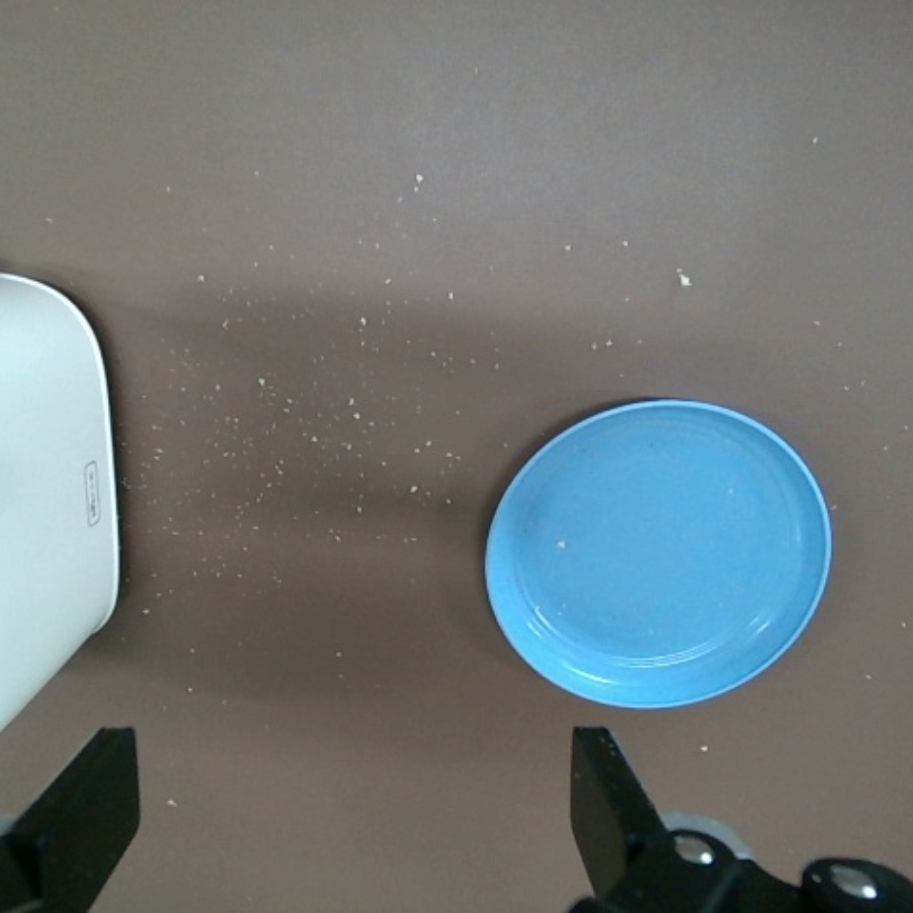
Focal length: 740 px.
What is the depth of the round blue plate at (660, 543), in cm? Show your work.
Physical span ≈ 19.9 cm
Opposite edges: (487, 554), (830, 554)
Span in pixels = 830 - 487 = 343 px
Depth = focal length * physical span / span in pixels = 740 * 19.9 / 343 = 42.9 cm
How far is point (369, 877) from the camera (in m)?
0.548
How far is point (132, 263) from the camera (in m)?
0.416
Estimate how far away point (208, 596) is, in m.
0.481
